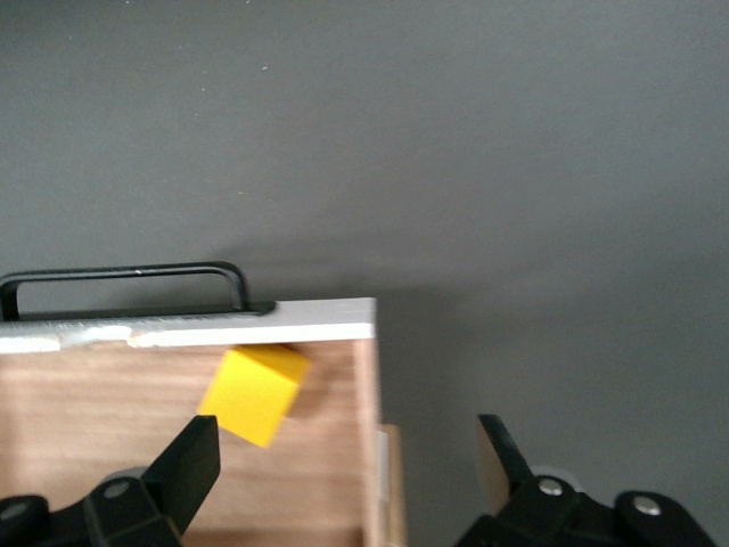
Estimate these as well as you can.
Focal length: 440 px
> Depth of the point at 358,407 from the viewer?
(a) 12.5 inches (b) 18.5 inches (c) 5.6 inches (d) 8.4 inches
(a)
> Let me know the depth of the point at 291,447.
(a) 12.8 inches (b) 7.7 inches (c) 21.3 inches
(a)
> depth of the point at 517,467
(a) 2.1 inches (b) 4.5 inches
(b)
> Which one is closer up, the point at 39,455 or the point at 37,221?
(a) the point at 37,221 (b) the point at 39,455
(b)
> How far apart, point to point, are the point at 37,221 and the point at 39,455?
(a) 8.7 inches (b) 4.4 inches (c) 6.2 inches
(a)
